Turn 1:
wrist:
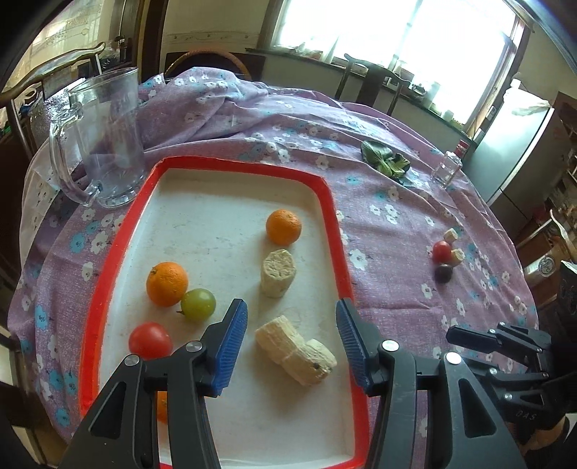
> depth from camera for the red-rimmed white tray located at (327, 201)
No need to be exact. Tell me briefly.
Close to 25 centimeters.
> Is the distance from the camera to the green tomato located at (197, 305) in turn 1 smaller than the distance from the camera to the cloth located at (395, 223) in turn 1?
Yes.
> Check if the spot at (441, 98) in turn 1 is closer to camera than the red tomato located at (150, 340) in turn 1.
No.
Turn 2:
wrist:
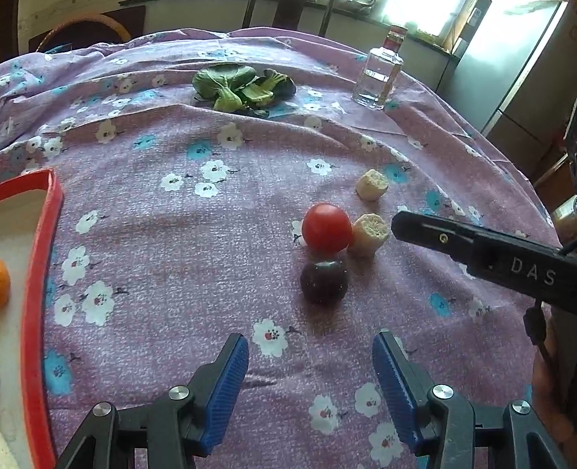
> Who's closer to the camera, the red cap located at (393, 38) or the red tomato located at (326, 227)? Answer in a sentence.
That would be the red tomato.
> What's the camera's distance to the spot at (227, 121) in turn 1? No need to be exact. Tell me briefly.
Maybe 32 centimeters.
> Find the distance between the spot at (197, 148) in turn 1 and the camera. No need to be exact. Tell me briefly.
Close to 26 centimeters.
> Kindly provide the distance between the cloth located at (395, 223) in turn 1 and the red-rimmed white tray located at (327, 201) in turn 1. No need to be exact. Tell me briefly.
Straight line: 13 centimeters.
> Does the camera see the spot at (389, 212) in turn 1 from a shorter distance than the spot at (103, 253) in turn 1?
No.
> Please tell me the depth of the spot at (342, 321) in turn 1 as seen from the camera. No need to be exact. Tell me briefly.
11 centimeters, roughly.
